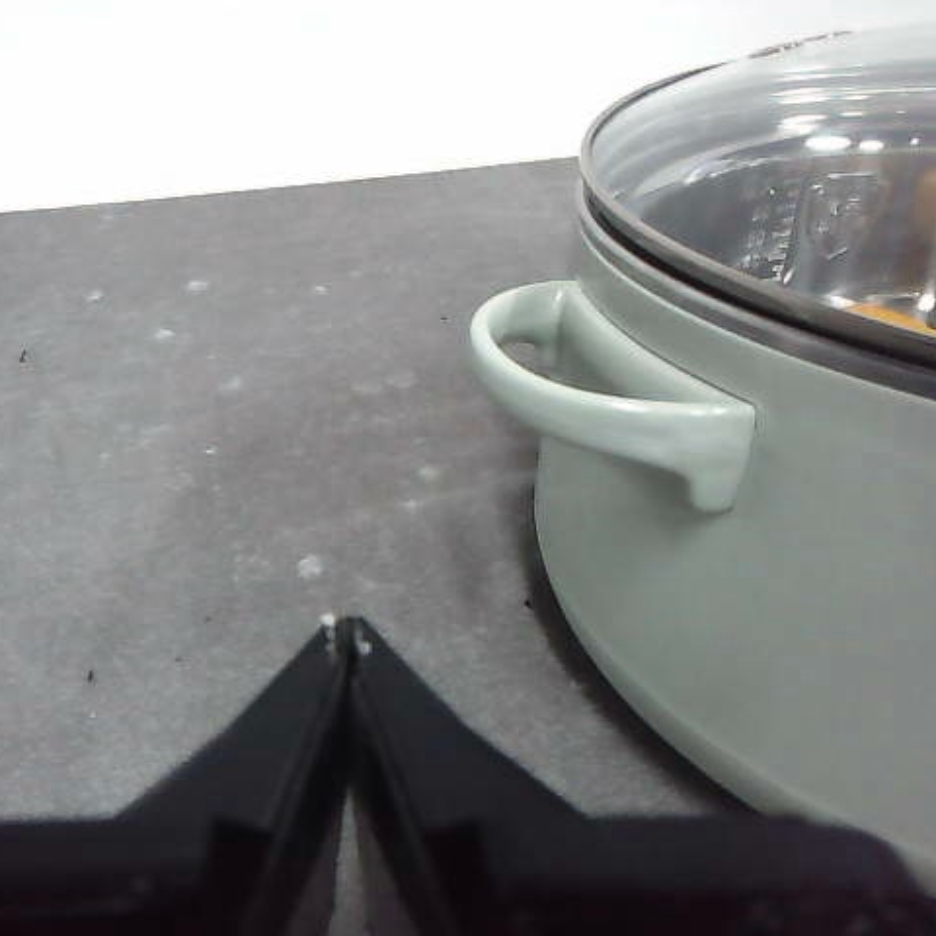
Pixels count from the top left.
The lateral and vertical move bringing the gripper in line with the lid at (819, 219) is 0.17 metres to the right and 0.04 metres up.
